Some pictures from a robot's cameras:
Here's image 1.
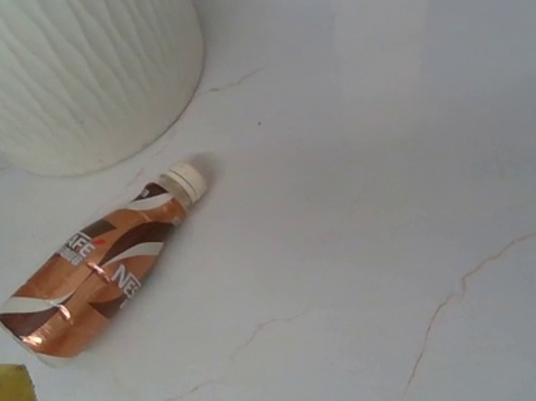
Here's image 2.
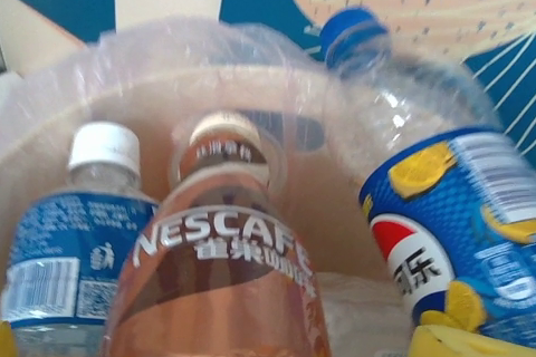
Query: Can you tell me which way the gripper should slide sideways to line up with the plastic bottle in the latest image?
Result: right
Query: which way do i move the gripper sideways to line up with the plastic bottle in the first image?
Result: left
